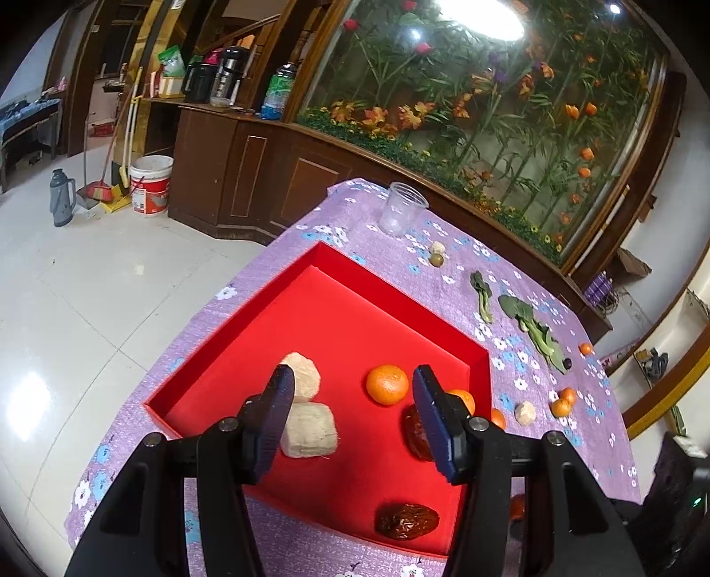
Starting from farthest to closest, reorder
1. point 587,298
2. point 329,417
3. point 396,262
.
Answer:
point 587,298, point 396,262, point 329,417

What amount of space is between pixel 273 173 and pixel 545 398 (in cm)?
149.2

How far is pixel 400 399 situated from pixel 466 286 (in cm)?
33.0

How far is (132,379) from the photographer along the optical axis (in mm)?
717

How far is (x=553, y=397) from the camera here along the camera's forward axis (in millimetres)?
329

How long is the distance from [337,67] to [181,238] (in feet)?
4.128

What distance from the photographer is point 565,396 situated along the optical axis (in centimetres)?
32.4

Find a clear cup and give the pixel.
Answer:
(401, 208)

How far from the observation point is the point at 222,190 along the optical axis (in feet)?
4.123

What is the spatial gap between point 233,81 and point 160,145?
28.77 inches

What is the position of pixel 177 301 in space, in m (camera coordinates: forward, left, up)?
(1.040, 0.794, -0.011)

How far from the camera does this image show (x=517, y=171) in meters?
1.151

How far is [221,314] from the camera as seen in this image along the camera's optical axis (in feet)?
0.744

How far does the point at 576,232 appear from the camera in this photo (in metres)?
1.214

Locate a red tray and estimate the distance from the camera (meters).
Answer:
(320, 257), 0.296 meters

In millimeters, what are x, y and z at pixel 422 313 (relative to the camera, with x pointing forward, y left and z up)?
(291, -75, -15)

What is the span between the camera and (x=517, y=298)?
51.3 cm

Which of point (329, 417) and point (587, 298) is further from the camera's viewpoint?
point (587, 298)

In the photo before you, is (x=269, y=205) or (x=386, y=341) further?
(x=269, y=205)
